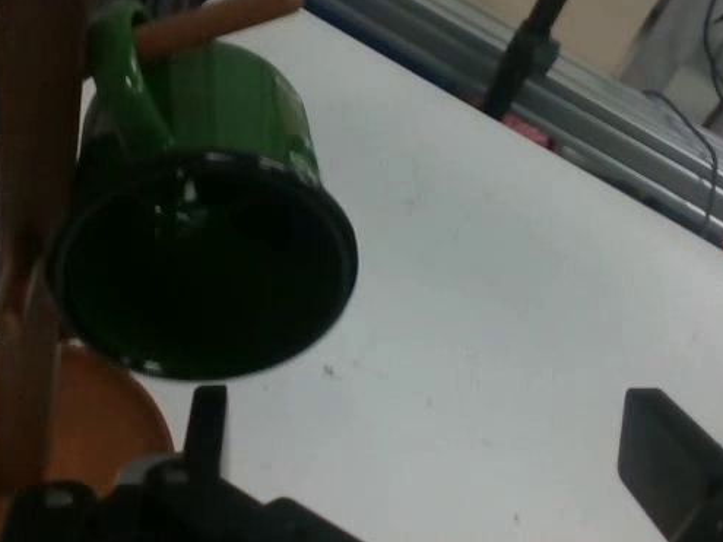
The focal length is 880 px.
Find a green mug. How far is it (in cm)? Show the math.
Pixel: (205, 254)
Edge pixels: (184, 378), (240, 48)
Size in the image = √((240 − 184)² + (378 − 48)²) = 335 px
Real size ≈ 10.9 cm
Depth = focal length × real size / size in the image = 880 × 10.9 / 335 = 28.6 cm
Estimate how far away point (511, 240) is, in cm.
64.8
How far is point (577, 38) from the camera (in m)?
0.94
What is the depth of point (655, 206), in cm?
96.8
